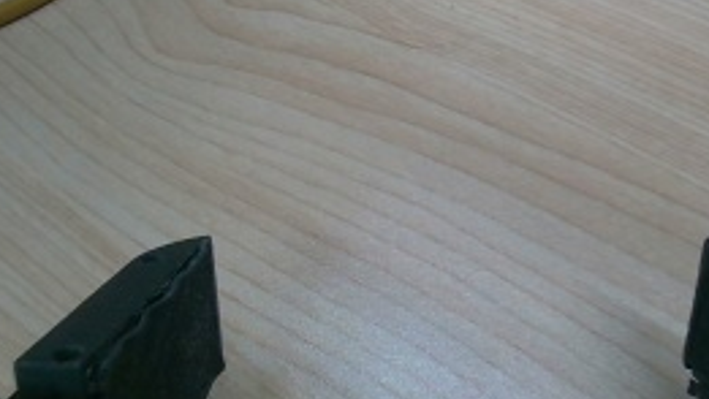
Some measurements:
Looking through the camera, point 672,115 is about 13.3 cm away.
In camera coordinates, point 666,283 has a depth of 11.3 cm.
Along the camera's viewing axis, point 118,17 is 17.9 cm out.
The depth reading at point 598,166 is 12.9 cm.
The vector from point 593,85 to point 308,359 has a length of 9.4 cm.
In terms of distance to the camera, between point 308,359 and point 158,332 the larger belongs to point 308,359.
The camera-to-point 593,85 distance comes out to 14.1 cm.
